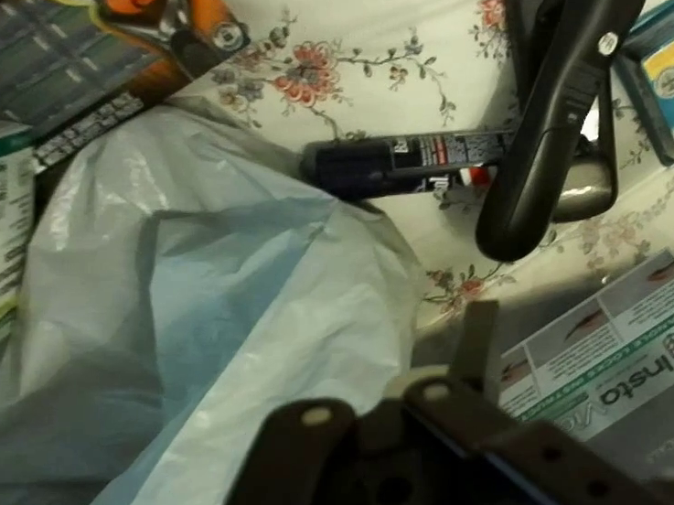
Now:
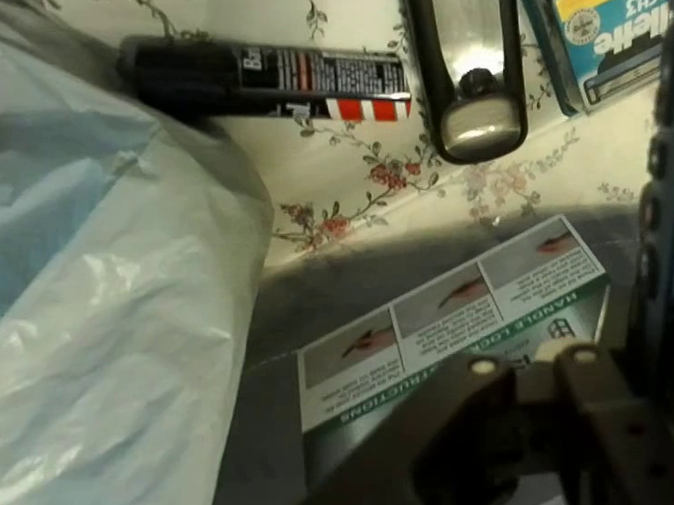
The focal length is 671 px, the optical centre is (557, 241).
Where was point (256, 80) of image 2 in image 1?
[404, 162]
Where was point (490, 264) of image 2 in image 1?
[607, 297]
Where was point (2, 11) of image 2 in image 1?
[224, 132]
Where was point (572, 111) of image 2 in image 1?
[669, 160]
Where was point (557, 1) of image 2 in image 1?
[645, 63]
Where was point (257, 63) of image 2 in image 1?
[404, 148]
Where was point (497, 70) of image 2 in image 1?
[592, 135]
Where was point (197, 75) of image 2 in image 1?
[358, 165]
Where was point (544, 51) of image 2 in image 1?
[639, 110]
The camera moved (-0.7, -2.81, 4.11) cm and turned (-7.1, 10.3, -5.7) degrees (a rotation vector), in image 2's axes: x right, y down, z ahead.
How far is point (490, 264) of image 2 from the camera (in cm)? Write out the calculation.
In image 1: (607, 297)
Lens distortion: small
Without the rotation = (607, 297) rotated by (7.1, -10.3, 5.7) degrees = (484, 212)
Shift in y = 212 - 264 = -52 px
Pixels from centre = 212 - 241 = -29 px
Depth = (focal length · move down - pixels from centre · move ahead) / shift = (671 · (-2.81) - (-29) · 4.11) / (-52) = (-1885.51 - (-119.19)) / (-52) = -1766.32 / (-52) = 34.0 cm
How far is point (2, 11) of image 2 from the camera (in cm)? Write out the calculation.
In image 1: (224, 132)
Lens distortion: small
Without the rotation = (224, 132) rotated by (7.1, -10.3, 5.7) degrees = (61, -19)
Shift in x = 61 - 2 = 59 px
Pixels from centre = 61 - 557 = -496 px
Depth = (focal length · move right - pixels from centre · move ahead) / shift = (671 · (-0.7) - (-496) · 4.11) / 59 = (-469.7 - (-2038.56)) / 59 = 1568.86 / 59 = 26.6 cm
